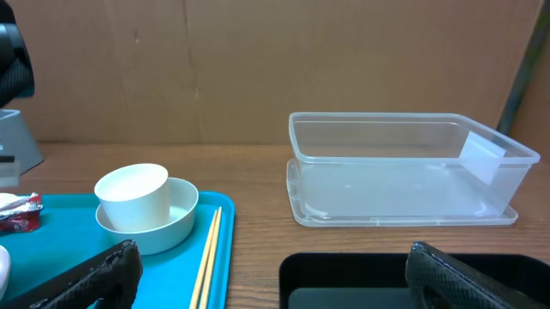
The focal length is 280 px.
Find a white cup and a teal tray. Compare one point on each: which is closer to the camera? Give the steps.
White cup: pixel (132, 193), depth ≈ 30.6 cm
Teal tray: pixel (48, 250), depth ≈ 33.9 cm
Depths: 30.6 < 33.9
Answer: white cup
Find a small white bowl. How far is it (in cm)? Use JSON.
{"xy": [157, 239], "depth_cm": 32.2}
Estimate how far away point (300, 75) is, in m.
0.575
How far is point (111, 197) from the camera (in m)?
0.299
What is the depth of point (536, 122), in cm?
60.5
